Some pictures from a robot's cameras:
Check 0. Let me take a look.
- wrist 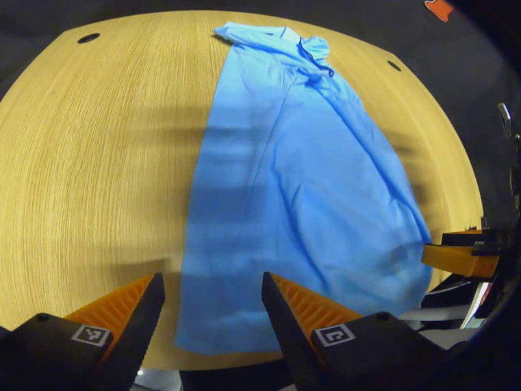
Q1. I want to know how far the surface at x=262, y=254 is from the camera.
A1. 197 mm

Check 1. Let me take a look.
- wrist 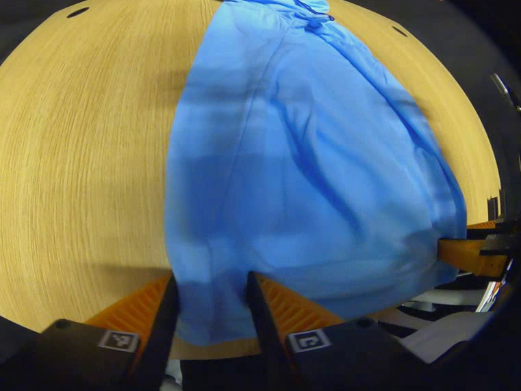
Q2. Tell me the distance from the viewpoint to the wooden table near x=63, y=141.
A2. 131 mm

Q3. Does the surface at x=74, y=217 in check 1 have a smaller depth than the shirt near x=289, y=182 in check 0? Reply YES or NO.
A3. YES

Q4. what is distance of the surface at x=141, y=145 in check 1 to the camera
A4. 148 mm

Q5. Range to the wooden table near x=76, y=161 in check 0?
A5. 177 mm

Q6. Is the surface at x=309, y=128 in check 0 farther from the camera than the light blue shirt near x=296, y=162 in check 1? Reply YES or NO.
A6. YES

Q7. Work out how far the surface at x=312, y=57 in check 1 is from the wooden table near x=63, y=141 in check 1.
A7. 284 mm

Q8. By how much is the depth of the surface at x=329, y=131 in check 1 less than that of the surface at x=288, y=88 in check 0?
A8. 109 mm

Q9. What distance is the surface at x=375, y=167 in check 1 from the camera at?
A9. 180 mm

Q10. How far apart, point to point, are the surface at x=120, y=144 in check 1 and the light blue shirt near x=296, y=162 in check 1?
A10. 142 mm

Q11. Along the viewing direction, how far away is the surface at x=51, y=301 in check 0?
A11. 119 mm

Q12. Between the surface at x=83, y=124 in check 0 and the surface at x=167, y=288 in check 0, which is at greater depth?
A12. the surface at x=83, y=124 in check 0

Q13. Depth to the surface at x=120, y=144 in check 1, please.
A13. 144 mm

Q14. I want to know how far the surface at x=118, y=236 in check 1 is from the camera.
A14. 132 mm

